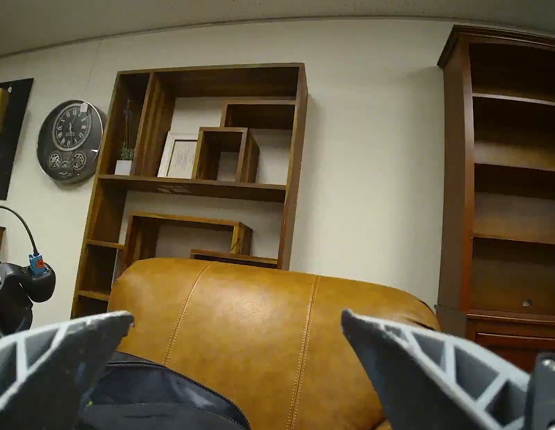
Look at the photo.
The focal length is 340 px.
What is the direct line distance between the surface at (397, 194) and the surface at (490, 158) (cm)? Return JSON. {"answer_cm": 50.0}
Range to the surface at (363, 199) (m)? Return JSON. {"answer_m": 1.810}
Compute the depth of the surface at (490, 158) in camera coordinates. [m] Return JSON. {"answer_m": 1.702}
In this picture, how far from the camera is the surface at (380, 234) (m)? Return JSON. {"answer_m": 1.763}
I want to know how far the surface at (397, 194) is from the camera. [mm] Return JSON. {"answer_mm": 1787}
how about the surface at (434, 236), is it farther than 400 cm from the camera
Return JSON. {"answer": false}
